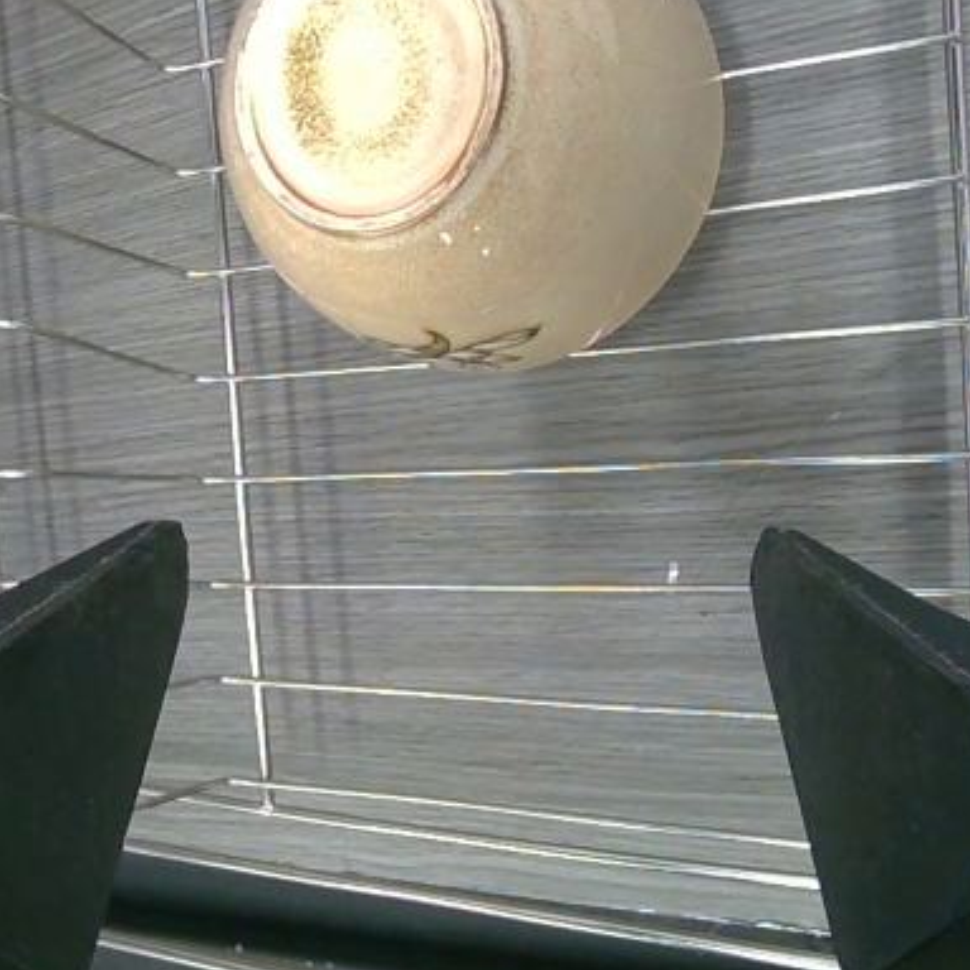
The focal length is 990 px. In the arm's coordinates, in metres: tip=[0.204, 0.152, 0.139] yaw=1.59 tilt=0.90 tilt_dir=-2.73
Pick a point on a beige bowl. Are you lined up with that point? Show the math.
Beige bowl: pixel (473, 104)
Going straight down, the gripper lands at: (675, 472)
Error right in the picture ≈ -0.015 m
Error up in the picture ≈ 0.075 m
Picture right, in the arm's axes = (cos(yaw), sin(yaw)) = (cos(1.59), sin(1.59)) = (-0.019, 1.000)
Picture up, in the arm's axes = (-sin(yaw), cos(yaw)) = (-1.000, -0.019)
Move = error right × picture right + error up × picture up = -0.015 × (-0.019, 1.000) + 0.075 × (-1.000, -0.019) = (-0.075, -0.016) m
Goal = tip + move = (0.204, 0.152) + (-0.075, -0.016) = (0.129, 0.136) m
Length of the move = √((-0.075)² + (-0.016)²) = 0.077 m
Lined up (within 0.02 m)? 0.077 ≥ 0.02, so no
